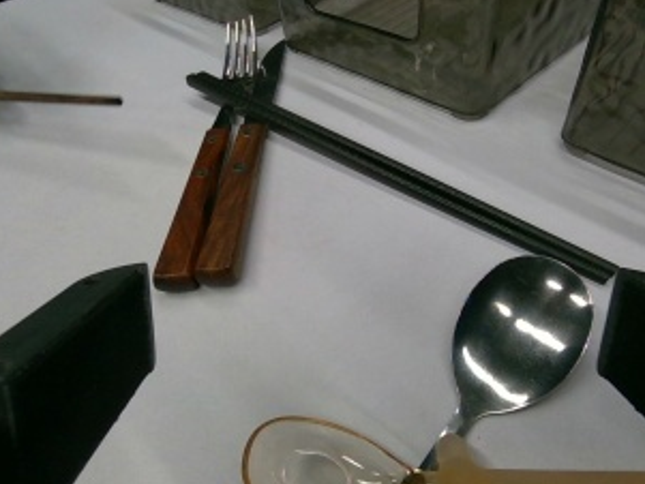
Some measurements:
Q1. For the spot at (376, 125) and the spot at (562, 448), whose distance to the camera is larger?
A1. spot at (376, 125)

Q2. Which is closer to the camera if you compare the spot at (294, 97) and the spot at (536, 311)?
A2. spot at (536, 311)

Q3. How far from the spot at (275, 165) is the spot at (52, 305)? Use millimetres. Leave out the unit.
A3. 165

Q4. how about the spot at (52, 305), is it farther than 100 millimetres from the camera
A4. no

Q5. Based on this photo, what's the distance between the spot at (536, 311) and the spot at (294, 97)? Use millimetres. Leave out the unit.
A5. 182

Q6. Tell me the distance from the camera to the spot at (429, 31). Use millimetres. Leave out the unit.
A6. 212

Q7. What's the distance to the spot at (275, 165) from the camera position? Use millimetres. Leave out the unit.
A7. 226

